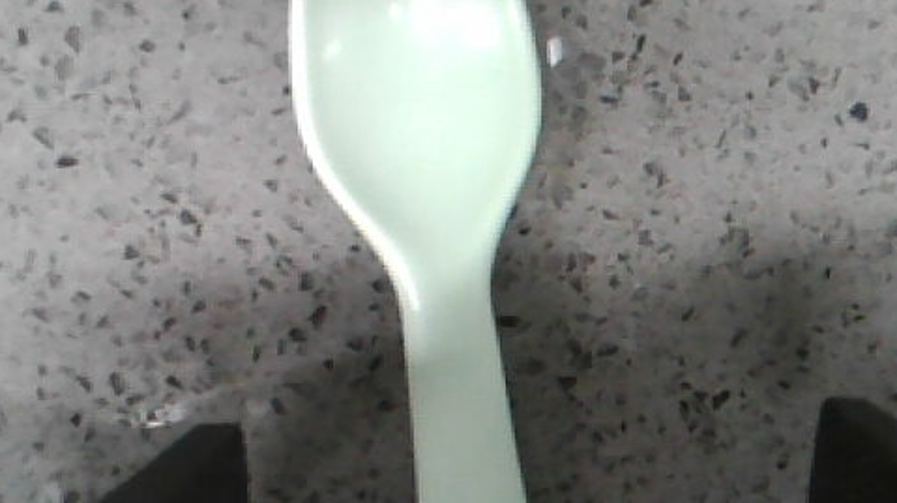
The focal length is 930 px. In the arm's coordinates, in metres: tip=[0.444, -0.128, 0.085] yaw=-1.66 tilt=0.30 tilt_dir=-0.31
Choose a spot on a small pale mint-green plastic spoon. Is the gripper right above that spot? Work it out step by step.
Small pale mint-green plastic spoon: at (416, 64)
Spot straight below the gripper: (523, 451)
Error right in the image ~ -0.015 m
Error up in the image ~ 0.053 m
Image right, in the arm's axes = (cos(yaw), sin(yaw)) = (cos(-1.66), sin(-1.66)) = (-0.089, -0.996)
Image up, in the arm's axes = (-sin(yaw), cos(yaw)) = (0.996, -0.089)
Move = error right * image right + error up * image up = -0.015 * (-0.089, -0.996) + 0.053 * (0.996, -0.089) = (0.054, 0.010) m
Target = tip + move = (0.444, -0.128) + (0.054, 0.010) = (0.498, -0.118) m
Length of the move = sqrt(0.054**2 + 0.010**2) = 0.055 m
Lined up (within 0.02 m)? 0.055 >= 0.02, so no
